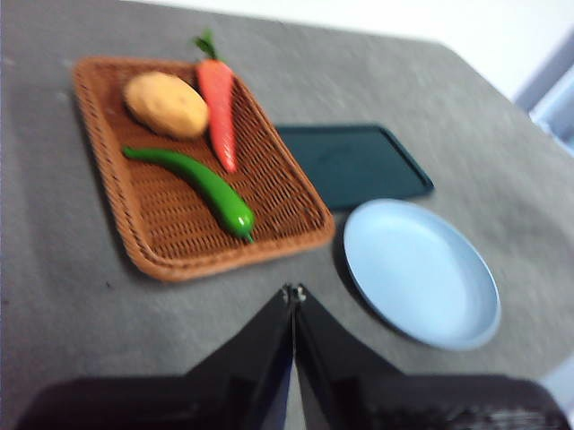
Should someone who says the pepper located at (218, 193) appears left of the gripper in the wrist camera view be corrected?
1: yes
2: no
2: no
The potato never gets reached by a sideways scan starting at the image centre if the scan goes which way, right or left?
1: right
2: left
1: right
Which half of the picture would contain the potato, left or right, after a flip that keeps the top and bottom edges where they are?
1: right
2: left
1: right
